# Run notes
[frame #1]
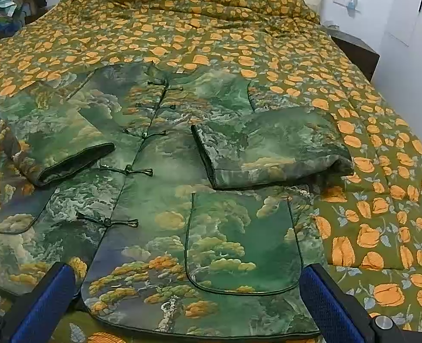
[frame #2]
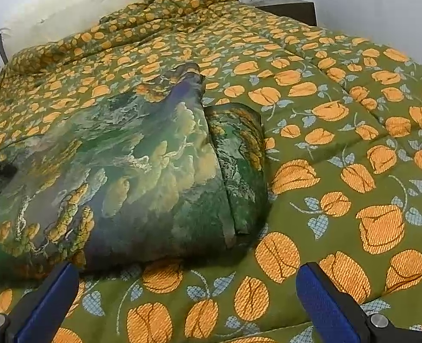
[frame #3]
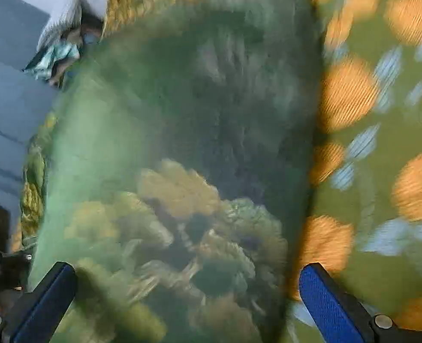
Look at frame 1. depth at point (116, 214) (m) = 0.328
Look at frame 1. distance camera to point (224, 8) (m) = 1.215
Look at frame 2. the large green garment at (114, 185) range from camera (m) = 0.197
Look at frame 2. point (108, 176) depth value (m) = 0.204
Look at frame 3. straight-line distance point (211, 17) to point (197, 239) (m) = 0.134
